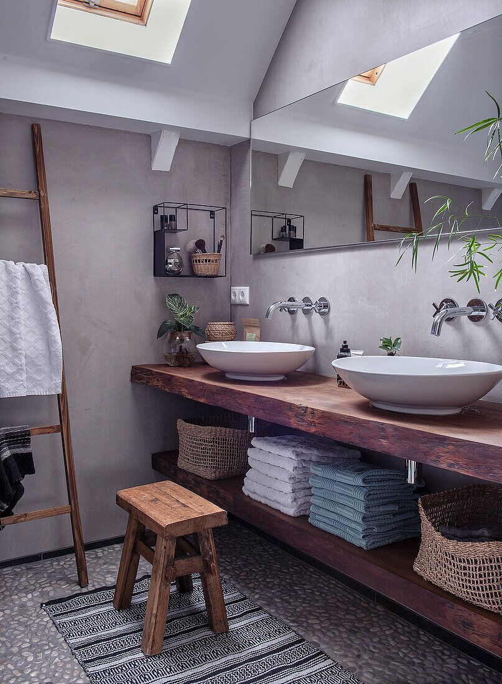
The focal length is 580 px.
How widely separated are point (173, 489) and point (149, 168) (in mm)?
1509

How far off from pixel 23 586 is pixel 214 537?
865 mm

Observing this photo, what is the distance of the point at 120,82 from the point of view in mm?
2457

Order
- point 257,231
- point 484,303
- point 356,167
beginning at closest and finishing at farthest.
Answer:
point 484,303 → point 356,167 → point 257,231

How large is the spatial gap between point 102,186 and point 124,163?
0.16m

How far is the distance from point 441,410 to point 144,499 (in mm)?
1091

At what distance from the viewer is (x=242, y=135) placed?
2799 millimetres

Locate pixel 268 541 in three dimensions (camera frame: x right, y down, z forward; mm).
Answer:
(81, 931, 2697)

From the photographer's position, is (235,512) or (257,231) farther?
(257,231)

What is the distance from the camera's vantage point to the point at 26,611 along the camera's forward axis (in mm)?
2121

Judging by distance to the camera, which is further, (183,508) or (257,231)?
(257,231)

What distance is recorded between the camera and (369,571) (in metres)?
1.65

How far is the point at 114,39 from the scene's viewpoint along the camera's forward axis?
7.77 feet

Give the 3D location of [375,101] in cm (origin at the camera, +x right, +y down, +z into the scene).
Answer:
(45, -88, 211)

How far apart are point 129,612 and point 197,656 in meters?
0.37

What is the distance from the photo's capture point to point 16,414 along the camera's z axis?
2.48 metres

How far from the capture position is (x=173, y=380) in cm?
242

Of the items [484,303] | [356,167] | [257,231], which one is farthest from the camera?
[257,231]

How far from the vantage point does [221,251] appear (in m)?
2.97

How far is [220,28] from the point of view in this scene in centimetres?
249

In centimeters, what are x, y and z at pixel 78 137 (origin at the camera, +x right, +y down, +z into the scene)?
(-76, -90, 255)

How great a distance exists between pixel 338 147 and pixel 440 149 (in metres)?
0.49

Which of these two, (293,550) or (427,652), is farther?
(293,550)
